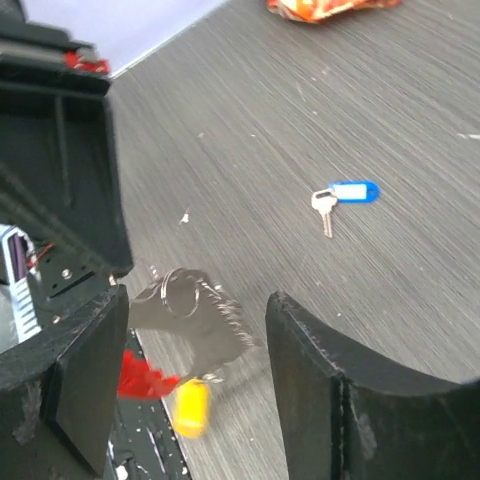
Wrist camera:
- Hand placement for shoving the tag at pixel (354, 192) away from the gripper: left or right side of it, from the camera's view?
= left
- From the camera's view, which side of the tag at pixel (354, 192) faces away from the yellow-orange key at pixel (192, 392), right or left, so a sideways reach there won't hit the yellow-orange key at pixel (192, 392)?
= right
